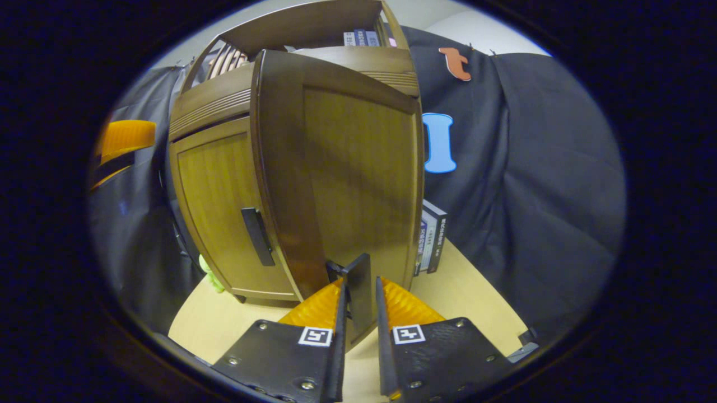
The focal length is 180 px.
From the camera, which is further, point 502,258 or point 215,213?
point 502,258

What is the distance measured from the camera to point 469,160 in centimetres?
69.4

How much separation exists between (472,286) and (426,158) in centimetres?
60.6

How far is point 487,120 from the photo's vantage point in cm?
61.0

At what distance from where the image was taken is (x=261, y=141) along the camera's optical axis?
0.096m

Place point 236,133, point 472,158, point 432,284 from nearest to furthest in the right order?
point 236,133
point 432,284
point 472,158

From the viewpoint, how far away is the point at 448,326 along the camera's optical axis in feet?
0.199

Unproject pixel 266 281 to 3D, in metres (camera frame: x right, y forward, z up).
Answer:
(-0.231, 0.369, -0.217)

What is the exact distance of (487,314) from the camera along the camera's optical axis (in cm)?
34.9

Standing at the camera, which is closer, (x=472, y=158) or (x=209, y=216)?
(x=209, y=216)

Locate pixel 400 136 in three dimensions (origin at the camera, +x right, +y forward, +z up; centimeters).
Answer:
(6.4, 25.2, 12.0)

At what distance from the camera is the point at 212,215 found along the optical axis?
288 millimetres

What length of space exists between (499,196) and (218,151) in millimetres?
1157

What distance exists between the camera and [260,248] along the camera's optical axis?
294mm

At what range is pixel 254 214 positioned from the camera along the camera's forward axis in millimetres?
271

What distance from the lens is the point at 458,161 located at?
0.700 m

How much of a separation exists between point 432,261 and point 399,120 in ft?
1.844

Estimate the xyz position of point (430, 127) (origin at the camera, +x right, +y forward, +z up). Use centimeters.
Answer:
(30.0, 64.2, 36.8)

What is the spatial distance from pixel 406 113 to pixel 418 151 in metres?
0.082

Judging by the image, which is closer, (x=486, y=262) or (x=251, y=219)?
(x=251, y=219)

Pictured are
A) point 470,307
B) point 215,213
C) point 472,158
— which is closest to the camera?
point 215,213

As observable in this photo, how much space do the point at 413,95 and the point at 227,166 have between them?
1.184 ft

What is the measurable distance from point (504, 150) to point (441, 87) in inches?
18.81
